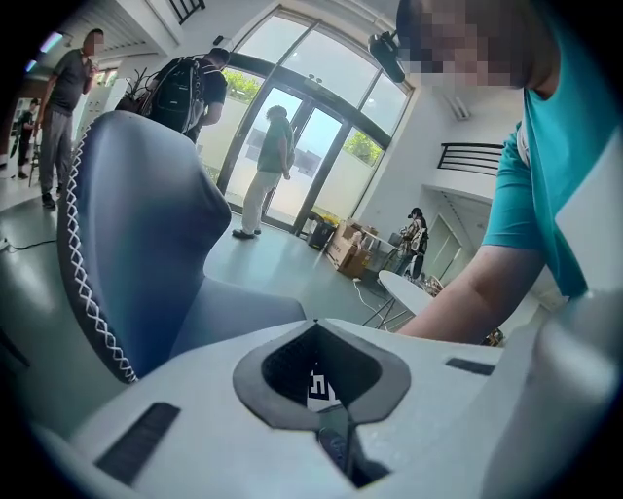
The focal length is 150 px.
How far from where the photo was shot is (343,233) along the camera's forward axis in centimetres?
244.1

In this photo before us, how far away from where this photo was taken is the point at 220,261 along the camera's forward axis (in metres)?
1.23

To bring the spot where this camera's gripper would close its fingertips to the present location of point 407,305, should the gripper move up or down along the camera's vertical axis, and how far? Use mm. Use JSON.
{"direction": "down", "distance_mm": 136}

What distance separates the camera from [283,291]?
4.334ft

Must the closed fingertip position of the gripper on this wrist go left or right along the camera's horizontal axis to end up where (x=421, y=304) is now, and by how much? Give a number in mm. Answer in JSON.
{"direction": "right", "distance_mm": 440}

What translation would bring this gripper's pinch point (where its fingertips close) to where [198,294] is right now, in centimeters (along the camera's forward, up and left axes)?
(25.0, -8.9, 34.8)

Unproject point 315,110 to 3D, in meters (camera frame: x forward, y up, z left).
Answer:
(2.036, 2.414, -0.058)

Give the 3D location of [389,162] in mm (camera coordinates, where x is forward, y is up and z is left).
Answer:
(2428, 1652, -1501)

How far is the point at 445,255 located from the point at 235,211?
21.555 feet

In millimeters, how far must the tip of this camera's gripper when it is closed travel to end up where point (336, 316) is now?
1391

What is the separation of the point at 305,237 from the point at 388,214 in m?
1.84

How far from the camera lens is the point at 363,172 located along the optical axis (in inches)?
107.14

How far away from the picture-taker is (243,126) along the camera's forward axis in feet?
6.16

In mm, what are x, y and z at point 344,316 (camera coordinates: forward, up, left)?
(1386, -700, -319)

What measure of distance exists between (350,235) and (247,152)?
2261 mm

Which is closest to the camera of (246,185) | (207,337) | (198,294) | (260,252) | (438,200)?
(207,337)

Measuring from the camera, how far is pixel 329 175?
8.517 feet

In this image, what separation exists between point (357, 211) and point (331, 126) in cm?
172.4

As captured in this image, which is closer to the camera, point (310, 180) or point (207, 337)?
point (207, 337)

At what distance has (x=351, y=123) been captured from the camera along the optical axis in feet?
7.24

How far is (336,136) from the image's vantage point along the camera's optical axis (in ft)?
7.51

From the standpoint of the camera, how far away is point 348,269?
2.31 metres

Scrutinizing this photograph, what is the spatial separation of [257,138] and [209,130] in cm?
85.9

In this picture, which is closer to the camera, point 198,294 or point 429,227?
point 198,294

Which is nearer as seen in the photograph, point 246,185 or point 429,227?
point 246,185

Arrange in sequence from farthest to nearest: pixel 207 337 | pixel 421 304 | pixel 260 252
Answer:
pixel 260 252 → pixel 421 304 → pixel 207 337

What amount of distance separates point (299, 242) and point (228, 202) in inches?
58.13
